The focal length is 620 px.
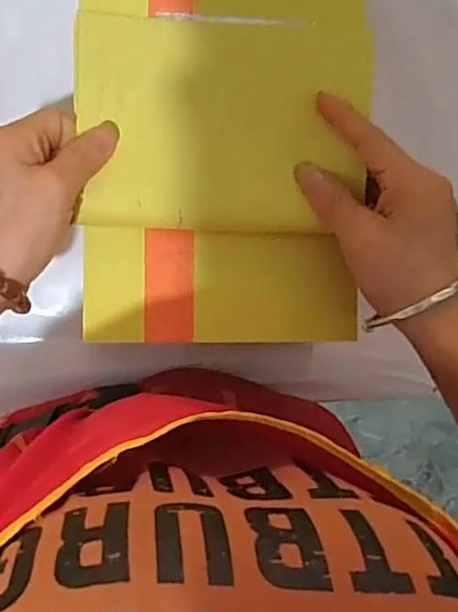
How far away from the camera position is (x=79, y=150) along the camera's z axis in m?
0.305

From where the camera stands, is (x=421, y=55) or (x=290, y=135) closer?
(x=290, y=135)

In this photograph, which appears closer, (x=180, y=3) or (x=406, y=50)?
(x=180, y=3)

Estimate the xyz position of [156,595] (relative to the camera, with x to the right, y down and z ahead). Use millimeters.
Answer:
(-19, 76, 165)

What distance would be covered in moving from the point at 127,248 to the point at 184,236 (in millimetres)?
33

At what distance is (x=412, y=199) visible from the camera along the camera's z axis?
0.317 meters

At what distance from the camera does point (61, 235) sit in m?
0.295

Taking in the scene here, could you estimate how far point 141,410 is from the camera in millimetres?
317

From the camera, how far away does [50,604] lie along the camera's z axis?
0.160 m

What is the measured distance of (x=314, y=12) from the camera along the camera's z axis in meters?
0.333

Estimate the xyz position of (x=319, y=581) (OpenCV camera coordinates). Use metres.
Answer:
(0.025, 0.077, 0.179)

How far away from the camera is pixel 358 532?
0.196m

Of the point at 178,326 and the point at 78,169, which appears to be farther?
the point at 178,326

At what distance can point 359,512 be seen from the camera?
0.677ft

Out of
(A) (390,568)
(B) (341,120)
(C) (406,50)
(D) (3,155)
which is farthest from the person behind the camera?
(C) (406,50)

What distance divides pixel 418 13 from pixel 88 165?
28.1 cm

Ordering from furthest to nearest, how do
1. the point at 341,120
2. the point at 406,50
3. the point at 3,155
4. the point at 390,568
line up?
the point at 406,50 → the point at 341,120 → the point at 3,155 → the point at 390,568

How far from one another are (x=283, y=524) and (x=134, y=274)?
19.1 cm

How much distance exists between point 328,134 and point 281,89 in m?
0.036

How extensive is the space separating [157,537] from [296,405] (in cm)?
26.1

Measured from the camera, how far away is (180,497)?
7.88 inches

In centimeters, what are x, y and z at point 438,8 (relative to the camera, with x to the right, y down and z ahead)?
(14.5, -20.8, 44.7)

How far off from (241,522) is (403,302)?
0.167 m
